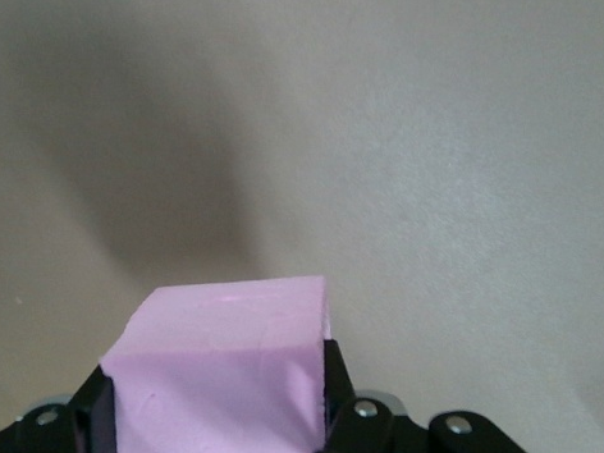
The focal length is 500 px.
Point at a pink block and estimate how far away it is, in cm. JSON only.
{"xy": [213, 365], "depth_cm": 12.7}
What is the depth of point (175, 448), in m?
0.130
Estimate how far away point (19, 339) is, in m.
0.285
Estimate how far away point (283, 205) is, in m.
0.262
